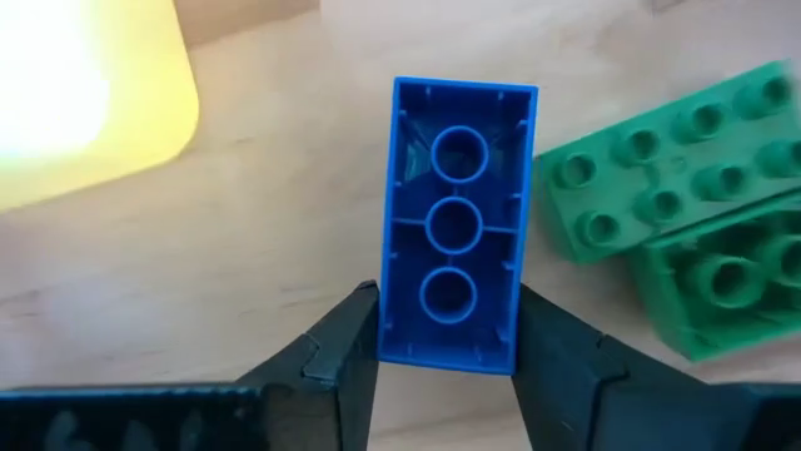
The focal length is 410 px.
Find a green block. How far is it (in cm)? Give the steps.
Position in the image: (698, 157)
Endpoints: (652, 111), (696, 222)
Size in pixels = sqrt((696 - 652)^2 + (222 - 111)^2) = 119 px
Actual size ≈ 3.0 cm
Distance from the camera = focal length * actual size / size in pixels = 410 * 3.0 / 119 = 10.3 cm
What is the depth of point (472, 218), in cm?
9.0
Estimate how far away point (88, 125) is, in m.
0.14
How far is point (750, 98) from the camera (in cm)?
9.6
